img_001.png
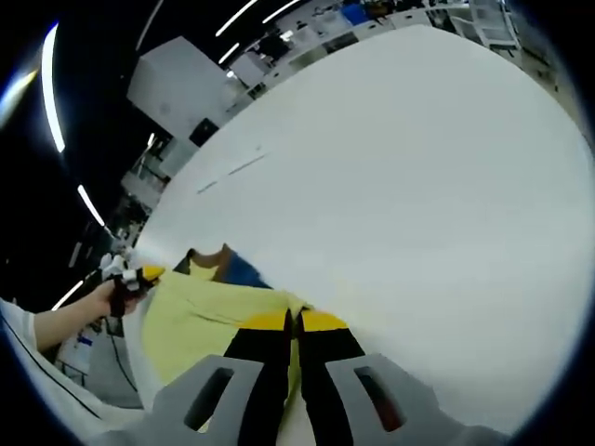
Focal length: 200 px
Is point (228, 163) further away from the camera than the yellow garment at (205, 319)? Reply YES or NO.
YES
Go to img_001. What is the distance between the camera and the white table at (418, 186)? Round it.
4 inches
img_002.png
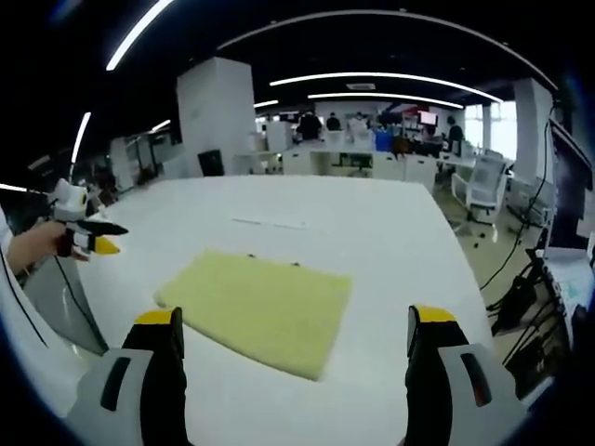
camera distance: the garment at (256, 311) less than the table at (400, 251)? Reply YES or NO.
YES
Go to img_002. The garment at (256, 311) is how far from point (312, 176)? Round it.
37 inches
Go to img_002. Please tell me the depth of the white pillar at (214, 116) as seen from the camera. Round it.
104 inches
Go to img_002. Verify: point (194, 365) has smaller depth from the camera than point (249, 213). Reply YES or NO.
YES
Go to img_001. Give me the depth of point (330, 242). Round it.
5 inches
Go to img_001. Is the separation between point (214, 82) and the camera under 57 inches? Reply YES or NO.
NO
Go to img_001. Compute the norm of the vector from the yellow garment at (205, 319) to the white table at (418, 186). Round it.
9 inches
